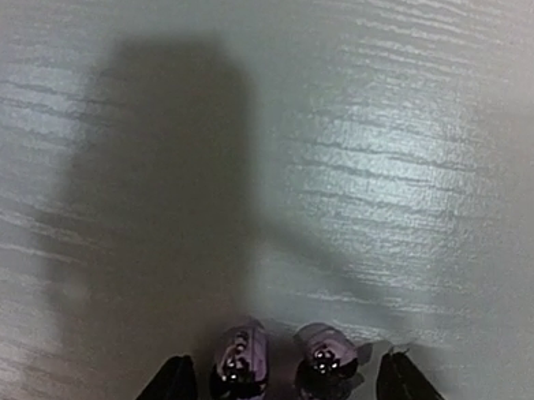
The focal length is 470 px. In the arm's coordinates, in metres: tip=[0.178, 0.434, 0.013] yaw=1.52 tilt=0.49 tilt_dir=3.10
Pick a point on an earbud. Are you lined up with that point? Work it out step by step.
Earbud: pixel (241, 367)
Spot straight below the gripper: (286, 376)
Error right in the picture ≈ -0.008 m
Error up in the picture ≈ 0.006 m
Picture right, in the arm's axes = (cos(yaw), sin(yaw)) = (cos(1.52), sin(1.52)) = (0.051, 0.999)
Picture up, in the arm's axes = (-sin(yaw), cos(yaw)) = (-0.999, 0.051)
Move = error right × picture right + error up × picture up = -0.008 × (0.051, 0.999) + 0.006 × (-0.999, 0.051) = (-0.006, -0.008) m
Goal = tip + move = (0.178, 0.434) + (-0.006, -0.008) = (0.172, 0.426) m
Distance to move = √((-0.006)² + (-0.008)²) = 0.010 m
Lined up (within 0.02 m)? 0.010 < 0.02, so yes
